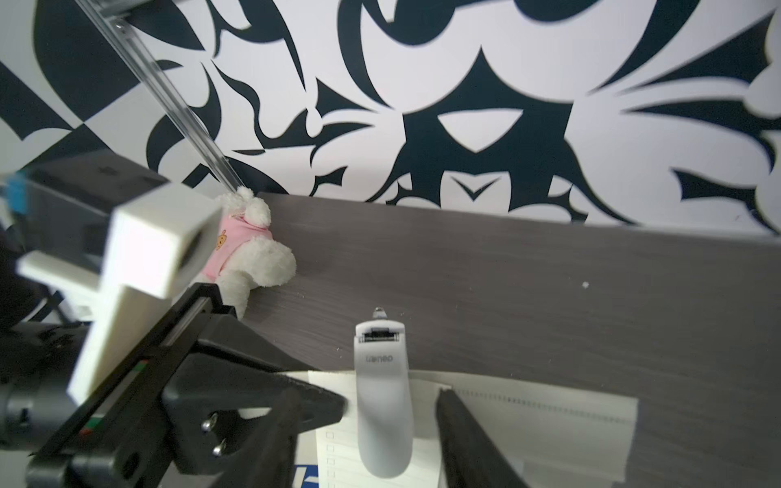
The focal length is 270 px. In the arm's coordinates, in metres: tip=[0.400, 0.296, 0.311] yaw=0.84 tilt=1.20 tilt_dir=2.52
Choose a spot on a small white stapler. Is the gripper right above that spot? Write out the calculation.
Small white stapler: at (386, 425)
Spot straight below the gripper: (392, 413)
Gap right in the image ≈ -0.004 m
Gap up in the image ≈ -0.003 m
Image right, in the arm's axes = (cos(yaw), sin(yaw)) = (cos(0.84), sin(0.84)) = (0.667, 0.745)
Image up, in the arm's axes = (-sin(yaw), cos(yaw)) = (-0.745, 0.667)
Move = gap right * image right + gap up * image up = -0.004 * (0.667, 0.745) + (-0.003) * (-0.745, 0.667) = (0.000, -0.005) m
New position = tip + move = (0.400, 0.296) + (0.000, -0.005) = (0.400, 0.291) m
Length of the move = sqrt(0.000^2 + (-0.005)^2) = 0.005 m
Lined up (within 0.02 m)? 0.005 < 0.02, so yes
